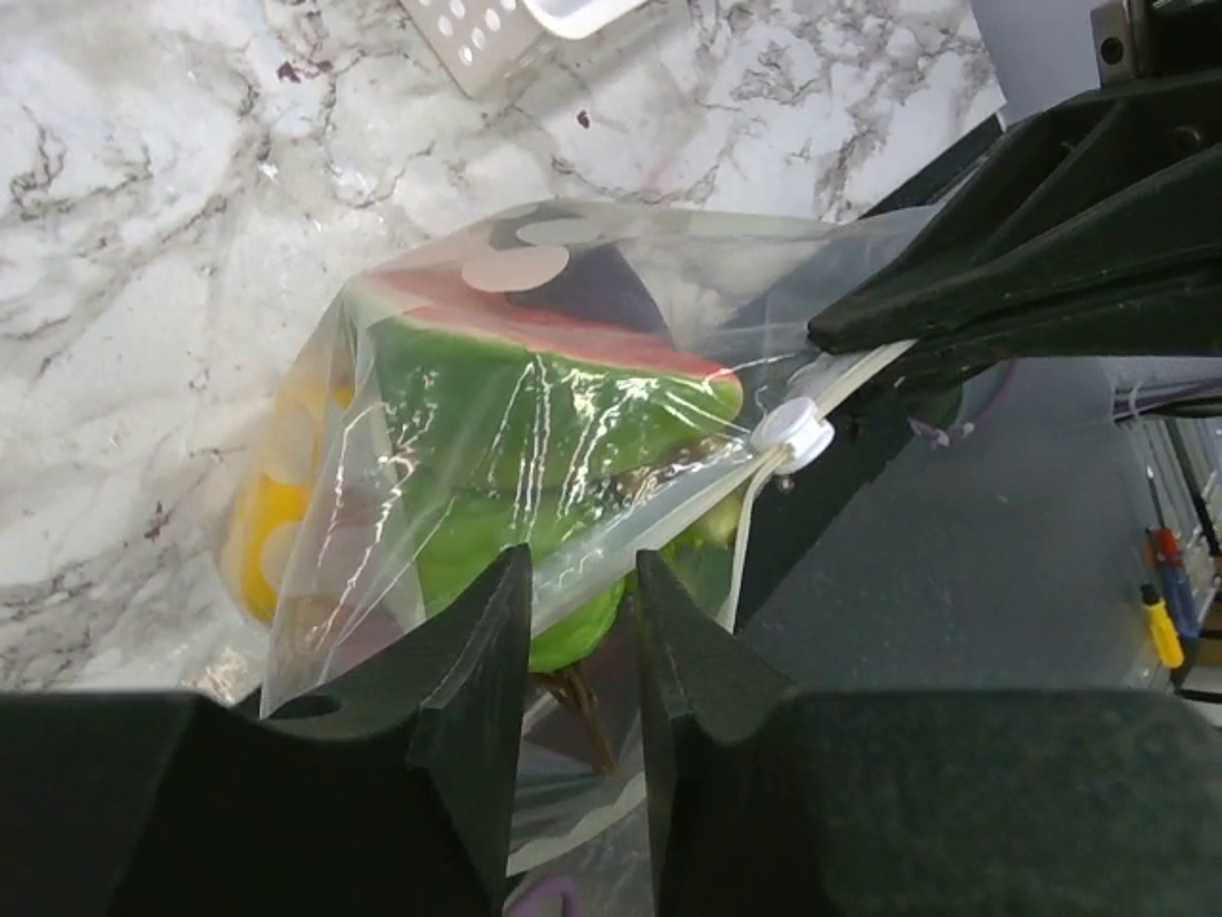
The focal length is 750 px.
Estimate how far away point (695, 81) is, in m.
0.457
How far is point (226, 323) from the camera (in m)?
0.304
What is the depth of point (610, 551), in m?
0.165
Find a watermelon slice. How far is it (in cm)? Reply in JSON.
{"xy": [506, 396], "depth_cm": 17.0}
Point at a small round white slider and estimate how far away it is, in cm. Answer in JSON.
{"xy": [795, 425], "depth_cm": 15.4}
